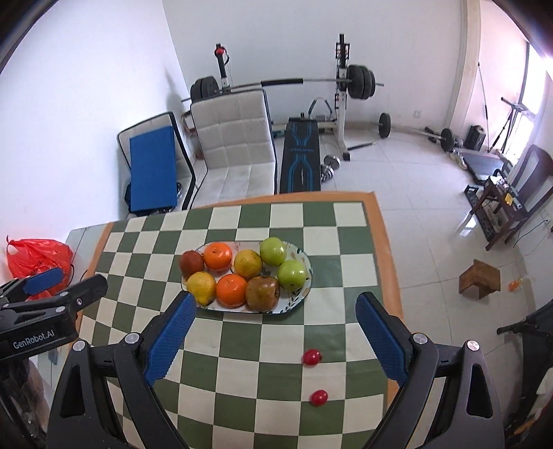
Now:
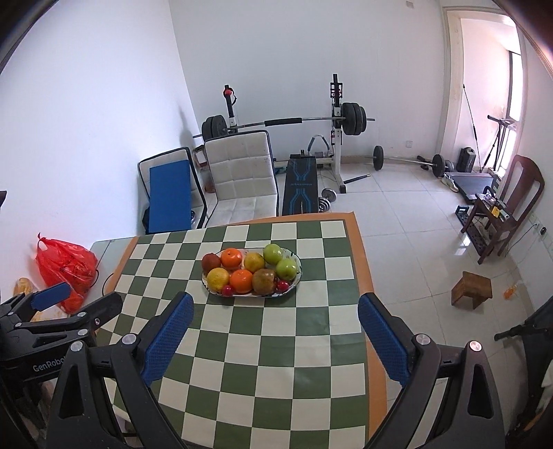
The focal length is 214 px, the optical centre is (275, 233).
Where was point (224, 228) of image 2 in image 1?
[210, 210]
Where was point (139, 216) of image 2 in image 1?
[121, 192]
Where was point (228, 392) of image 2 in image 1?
[223, 426]
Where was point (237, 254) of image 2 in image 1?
[226, 251]
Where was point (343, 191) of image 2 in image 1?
[347, 158]
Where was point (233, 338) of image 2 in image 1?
[224, 364]
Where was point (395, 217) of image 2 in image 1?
[403, 191]
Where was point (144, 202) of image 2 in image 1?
[126, 176]
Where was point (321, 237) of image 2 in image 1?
[336, 226]
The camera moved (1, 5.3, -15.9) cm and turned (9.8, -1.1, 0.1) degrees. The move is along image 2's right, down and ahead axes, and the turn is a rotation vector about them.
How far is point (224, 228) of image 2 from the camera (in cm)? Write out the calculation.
Same point in image 1: (210, 210)
Lens distortion: small
With the camera's turn undone = (210, 210) rotated by (-9.8, 1.1, -0.1) degrees = (215, 247)
Parallax in y = 247 - 228 = 19 px
Pixels from centre = 247 - 233 = 14 px
Depth = (focal length * move down - pixels from centre * move ahead) / parallax = (214 * 5.3 - 14 * (-15.9)) / 19 = (1134.2 - (-222.6)) / 19 = 1356.8 / 19 = 71.4 cm
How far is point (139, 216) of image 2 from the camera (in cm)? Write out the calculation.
Same point in image 1: (121, 192)
Lens distortion: too large to triangulate
Depth by eye: about 121.1 cm
